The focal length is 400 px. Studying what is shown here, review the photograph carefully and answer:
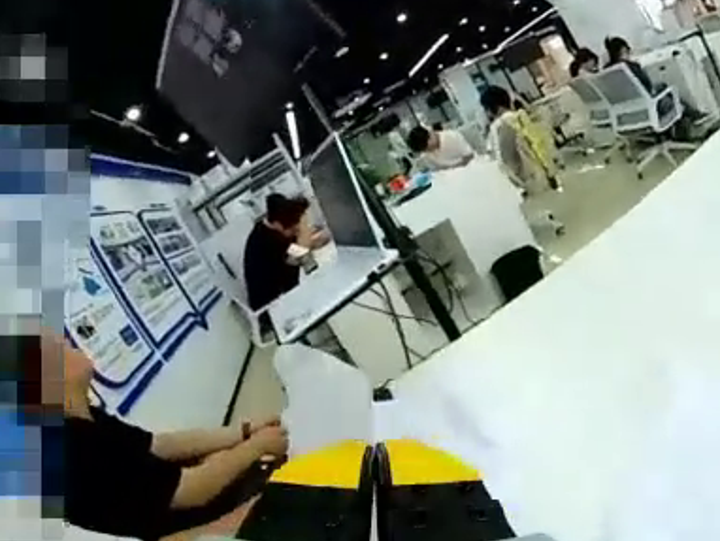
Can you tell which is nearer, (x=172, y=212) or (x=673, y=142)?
(x=673, y=142)

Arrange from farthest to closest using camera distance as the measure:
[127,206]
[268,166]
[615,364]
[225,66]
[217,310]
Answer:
[268,166] > [217,310] > [127,206] > [225,66] > [615,364]

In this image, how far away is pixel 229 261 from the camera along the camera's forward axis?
14.394ft

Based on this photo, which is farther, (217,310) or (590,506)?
(217,310)

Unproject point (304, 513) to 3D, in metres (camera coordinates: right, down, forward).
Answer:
(-0.013, 0.054, 0.075)

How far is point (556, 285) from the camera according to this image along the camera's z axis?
572 millimetres

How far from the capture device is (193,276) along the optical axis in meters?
3.770

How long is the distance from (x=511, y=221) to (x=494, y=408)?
1.826m

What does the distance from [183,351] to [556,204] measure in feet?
10.645

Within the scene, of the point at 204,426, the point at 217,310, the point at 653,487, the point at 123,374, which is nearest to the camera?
the point at 653,487

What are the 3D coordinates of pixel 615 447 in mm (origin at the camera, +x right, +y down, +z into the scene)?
(223, 158, 270)

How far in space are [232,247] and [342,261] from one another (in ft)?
12.422

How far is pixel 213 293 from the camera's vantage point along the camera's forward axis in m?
4.093

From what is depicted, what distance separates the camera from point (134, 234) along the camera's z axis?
294.9cm

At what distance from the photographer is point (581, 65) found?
2.652m

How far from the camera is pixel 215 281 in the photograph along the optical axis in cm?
429.7

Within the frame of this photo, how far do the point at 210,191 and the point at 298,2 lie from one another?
14.570ft

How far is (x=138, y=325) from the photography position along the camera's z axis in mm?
2373

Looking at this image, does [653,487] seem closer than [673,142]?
Yes

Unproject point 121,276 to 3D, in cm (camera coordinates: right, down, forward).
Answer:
(-170.5, 4.7, 246.6)

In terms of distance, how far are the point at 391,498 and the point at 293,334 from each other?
23.96 inches

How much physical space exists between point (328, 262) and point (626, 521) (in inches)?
32.72

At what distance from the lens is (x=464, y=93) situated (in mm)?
4400
